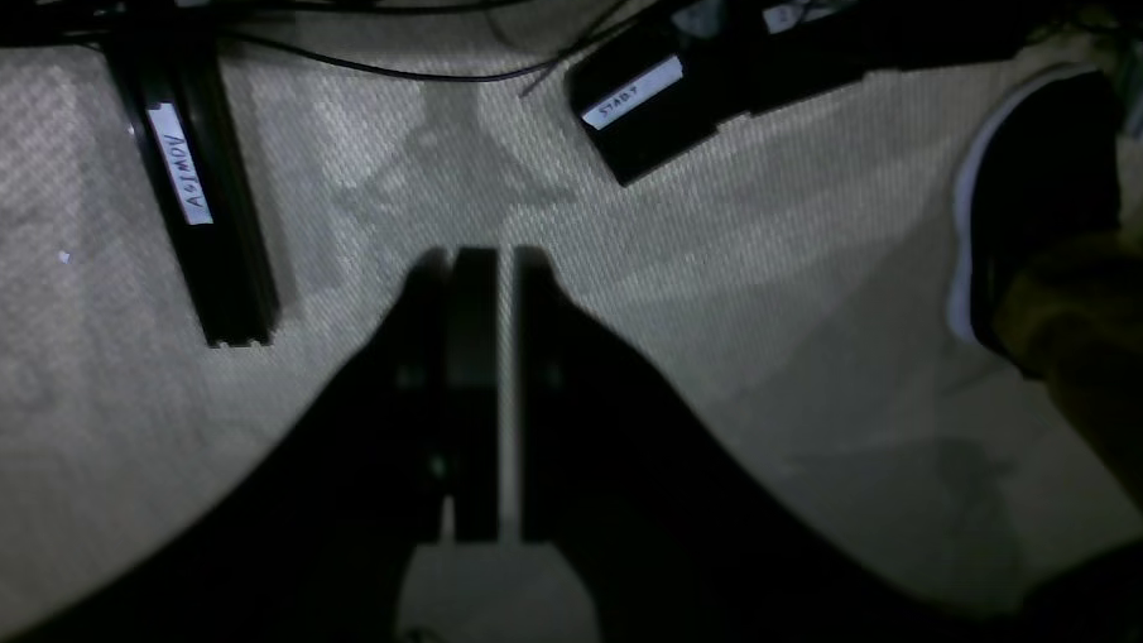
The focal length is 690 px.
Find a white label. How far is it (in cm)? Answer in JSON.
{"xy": [164, 118], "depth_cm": 49.9}
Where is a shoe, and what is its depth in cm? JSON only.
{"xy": [1035, 187], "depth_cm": 58.1}
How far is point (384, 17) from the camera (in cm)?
52.8
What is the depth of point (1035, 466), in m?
0.92
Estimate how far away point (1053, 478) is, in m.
0.94
